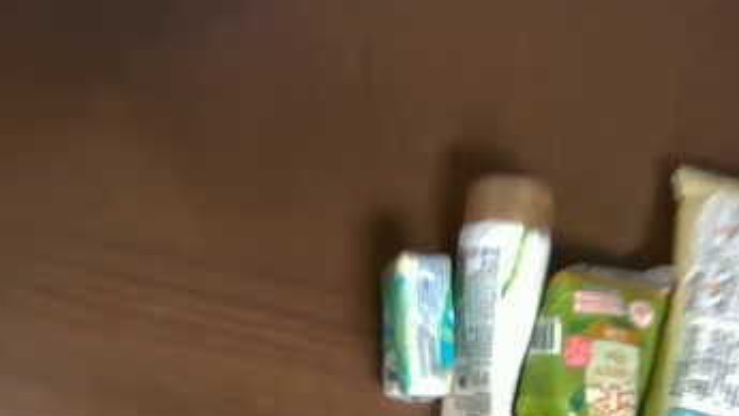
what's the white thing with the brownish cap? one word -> bottle
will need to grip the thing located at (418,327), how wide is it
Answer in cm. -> 3.7
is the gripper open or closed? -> can't tell, no gripper in view
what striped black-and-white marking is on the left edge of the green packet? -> a barcode
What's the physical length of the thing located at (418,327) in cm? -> 7.8
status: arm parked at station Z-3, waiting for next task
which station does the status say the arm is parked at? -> station Z-3
